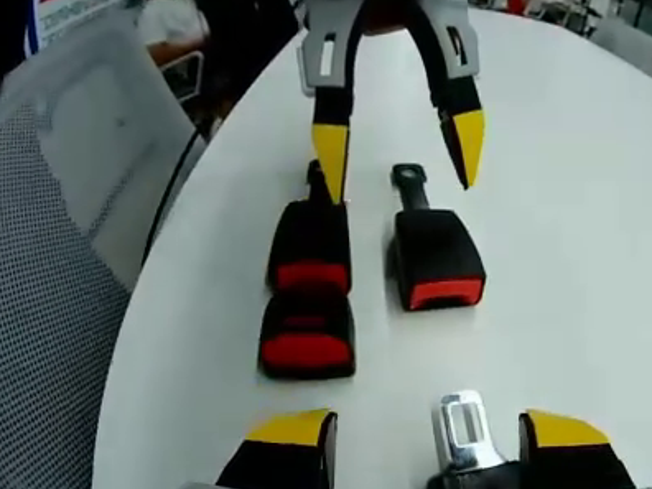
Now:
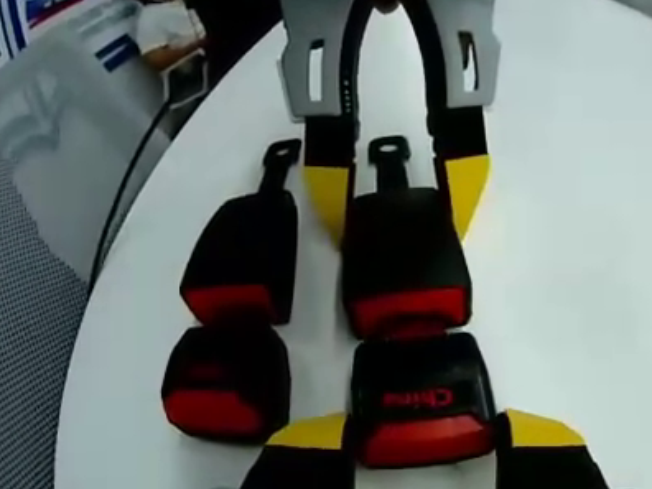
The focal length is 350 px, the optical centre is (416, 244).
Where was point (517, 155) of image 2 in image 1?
[507, 186]
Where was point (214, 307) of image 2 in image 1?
[297, 279]
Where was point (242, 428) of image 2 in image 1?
[331, 362]
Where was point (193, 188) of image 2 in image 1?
[243, 188]
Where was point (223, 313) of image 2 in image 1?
[303, 284]
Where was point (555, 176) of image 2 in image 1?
[535, 204]
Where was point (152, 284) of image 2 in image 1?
[215, 263]
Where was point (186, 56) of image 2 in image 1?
[184, 56]
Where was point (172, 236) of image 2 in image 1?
[229, 226]
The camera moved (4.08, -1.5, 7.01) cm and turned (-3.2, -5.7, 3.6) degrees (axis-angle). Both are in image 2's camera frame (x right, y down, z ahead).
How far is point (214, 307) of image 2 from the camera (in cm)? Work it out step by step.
In image 1: (297, 279)
Lens distortion: too large to triangulate
Depth by eye: about 13.6 cm
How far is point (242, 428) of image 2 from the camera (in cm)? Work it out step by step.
In image 1: (331, 362)
Lens distortion: too large to triangulate
Depth by eye: about 10.4 cm
